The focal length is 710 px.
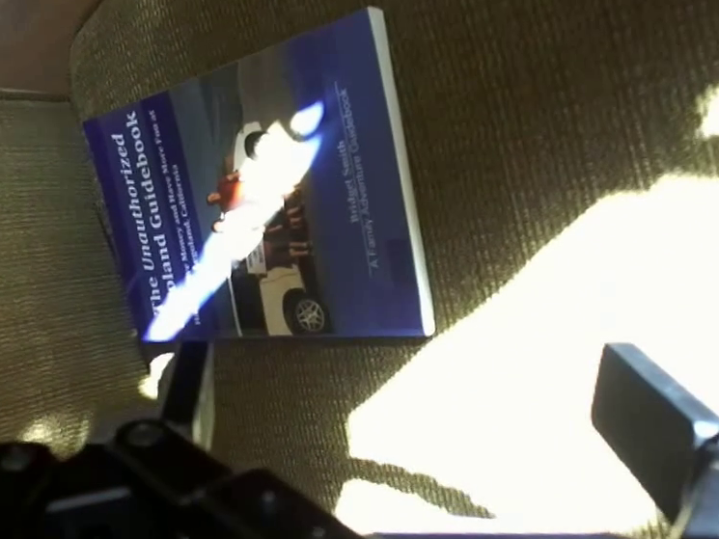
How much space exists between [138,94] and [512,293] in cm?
26.3

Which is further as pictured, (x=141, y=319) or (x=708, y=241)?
(x=141, y=319)

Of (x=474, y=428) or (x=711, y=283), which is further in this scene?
(x=474, y=428)

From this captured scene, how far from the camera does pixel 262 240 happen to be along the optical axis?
0.392 metres

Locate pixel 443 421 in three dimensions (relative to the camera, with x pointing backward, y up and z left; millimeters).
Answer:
(-343, -73, -39)

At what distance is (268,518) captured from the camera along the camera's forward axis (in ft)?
0.286

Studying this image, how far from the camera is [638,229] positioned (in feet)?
0.934

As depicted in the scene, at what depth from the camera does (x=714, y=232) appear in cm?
27.0

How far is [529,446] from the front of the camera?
319 mm

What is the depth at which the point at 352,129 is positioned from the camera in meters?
0.347

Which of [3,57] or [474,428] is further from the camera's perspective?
[3,57]

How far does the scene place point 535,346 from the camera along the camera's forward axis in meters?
0.313

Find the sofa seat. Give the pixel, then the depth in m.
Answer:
(540, 88), 0.301 m

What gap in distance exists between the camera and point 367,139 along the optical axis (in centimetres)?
34.3

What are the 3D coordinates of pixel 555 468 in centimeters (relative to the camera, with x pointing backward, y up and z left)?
(-31.3, -8.5, -8.2)

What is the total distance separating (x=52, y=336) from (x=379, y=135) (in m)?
0.271

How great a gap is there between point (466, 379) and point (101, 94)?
297 mm

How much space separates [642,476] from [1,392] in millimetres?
406

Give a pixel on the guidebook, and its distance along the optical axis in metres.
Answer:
[270, 198], 0.384 metres
